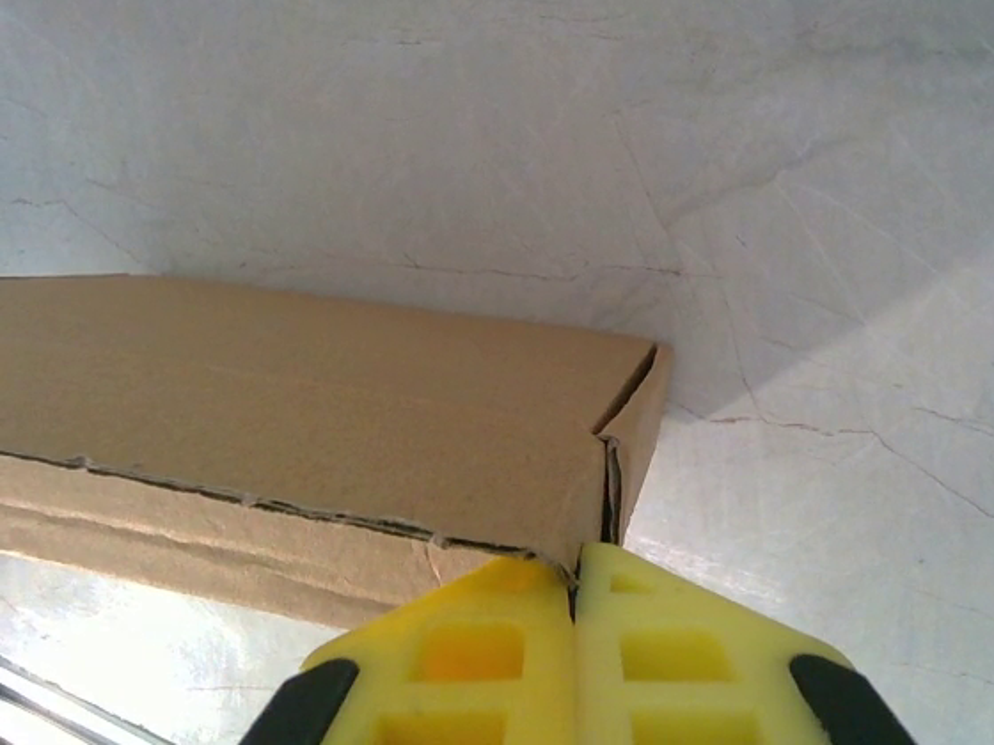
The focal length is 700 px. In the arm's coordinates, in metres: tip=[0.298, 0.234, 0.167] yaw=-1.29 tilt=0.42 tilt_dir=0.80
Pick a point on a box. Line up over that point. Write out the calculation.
Box: at (306, 456)
Where the gripper would land: (664, 378)
Error right in the image ~ -0.044 m
Error up in the image ~ 0.013 m (as if seen from straight overhead; perspective puts the point's pixel below the landing spot)
Image right, in the arm's axes = (cos(yaw), sin(yaw)) = (cos(-1.29), sin(-1.29)) = (0.277, -0.961)
Image up, in the arm's axes = (-sin(yaw), cos(yaw)) = (0.961, 0.277)
Move = error right * image right + error up * image up = -0.044 * (0.277, -0.961) + 0.013 * (0.961, 0.277) = (0.000, 0.046) m
New position = tip + move = (0.298, 0.234) + (0.000, 0.046) = (0.298, 0.280) m
Distance to move = sqrt(0.000**2 + 0.046**2) = 0.046 m
Already lined up (within 0.02 m)? 0.046 >= 0.02, so no
